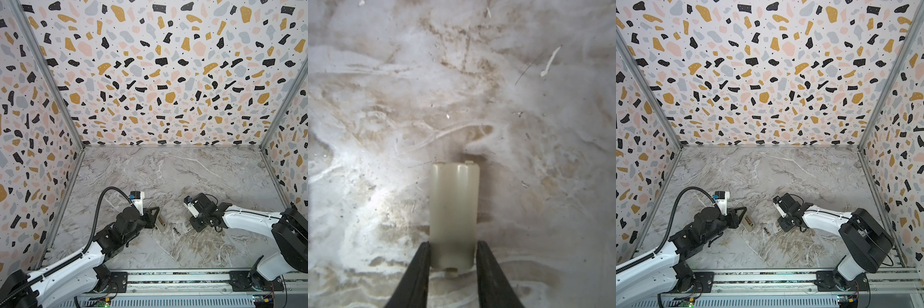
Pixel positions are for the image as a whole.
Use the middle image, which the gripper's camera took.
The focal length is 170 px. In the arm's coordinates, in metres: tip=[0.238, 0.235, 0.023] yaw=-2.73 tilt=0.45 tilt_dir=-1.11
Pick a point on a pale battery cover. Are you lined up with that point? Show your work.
Pale battery cover: pixel (453, 203)
Spot straight below the gripper: (451, 250)
Offset right in the image ≈ 0.002 m
Offset up in the image ≈ 0.027 m
Image right, in the arm's axes = (cos(yaw), sin(yaw)) = (cos(-2.73), sin(-2.73)) = (-0.916, -0.400)
Image up, in the arm's axes = (-sin(yaw), cos(yaw)) = (0.400, -0.916)
Move = offset right · image right + offset up · image up = 0.002 · (-0.916, -0.400) + 0.027 · (0.400, -0.916) = (0.009, -0.026) m
New position = tip + move = (0.238, 0.235) + (0.009, -0.026) = (0.247, 0.209) m
Distance to move = √(0.009² + (-0.026)²) = 0.028 m
Lined up (within 0.02 m)? 0.028 ≥ 0.02, so no
